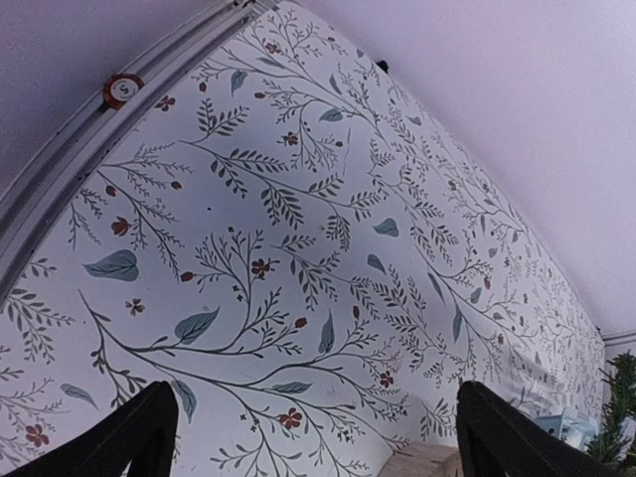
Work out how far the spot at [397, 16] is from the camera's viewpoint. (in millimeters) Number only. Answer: 344
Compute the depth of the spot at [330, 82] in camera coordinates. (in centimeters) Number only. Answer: 32.6
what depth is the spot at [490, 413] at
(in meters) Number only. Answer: 0.072
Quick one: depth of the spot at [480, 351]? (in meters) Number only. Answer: 0.335
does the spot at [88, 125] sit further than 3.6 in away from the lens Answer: Yes
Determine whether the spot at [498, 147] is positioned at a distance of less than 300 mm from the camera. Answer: No
